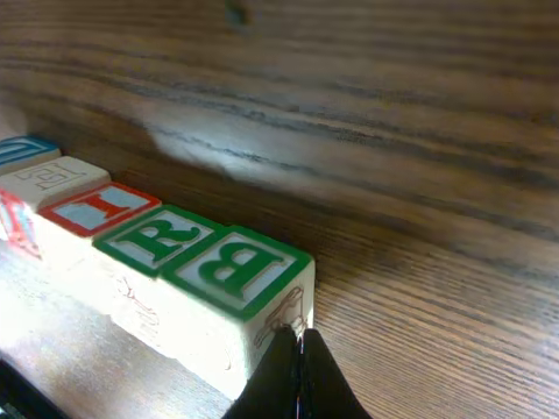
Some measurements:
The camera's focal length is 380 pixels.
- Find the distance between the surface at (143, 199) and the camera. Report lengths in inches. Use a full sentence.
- The estimated depth of the surface at (143, 199) from the camera is 5.1 inches.
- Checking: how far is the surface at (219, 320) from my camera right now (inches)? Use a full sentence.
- The estimated depth of the surface at (219, 320) from the camera is 3.3 inches.
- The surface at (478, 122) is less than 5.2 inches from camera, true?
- yep
